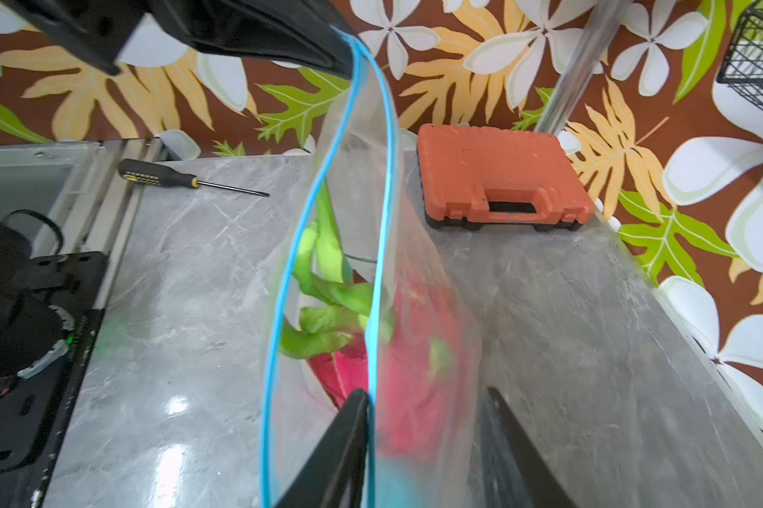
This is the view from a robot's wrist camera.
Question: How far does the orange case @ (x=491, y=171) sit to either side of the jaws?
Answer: 10.6 cm to the right.

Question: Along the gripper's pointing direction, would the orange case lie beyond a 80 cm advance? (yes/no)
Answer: No.

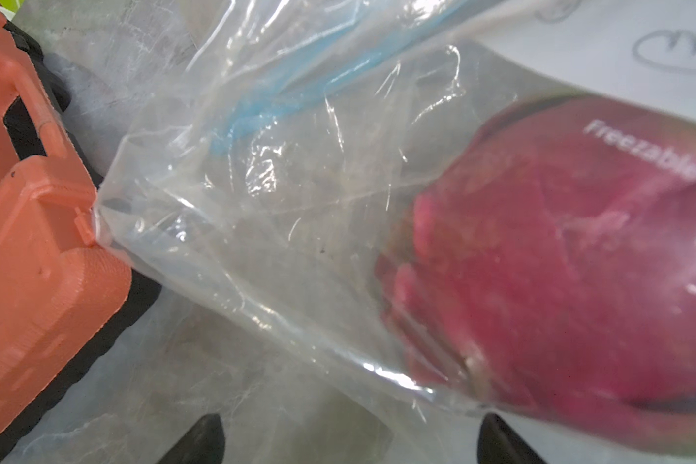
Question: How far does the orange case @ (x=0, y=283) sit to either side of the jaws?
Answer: 18.0 cm to the left.

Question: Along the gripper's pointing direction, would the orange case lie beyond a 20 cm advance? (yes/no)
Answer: No.

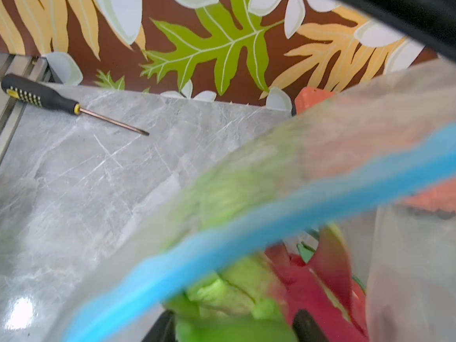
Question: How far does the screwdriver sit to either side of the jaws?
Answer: 28.4 cm to the left.

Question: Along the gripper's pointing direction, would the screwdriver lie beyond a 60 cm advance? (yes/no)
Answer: No.

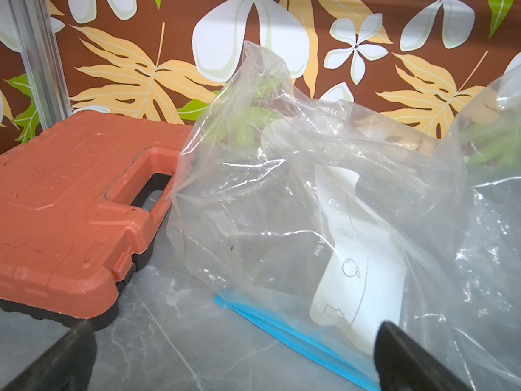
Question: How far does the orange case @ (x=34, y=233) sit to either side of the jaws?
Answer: 15.7 cm to the left.

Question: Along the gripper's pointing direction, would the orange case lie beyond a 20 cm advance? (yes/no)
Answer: No.

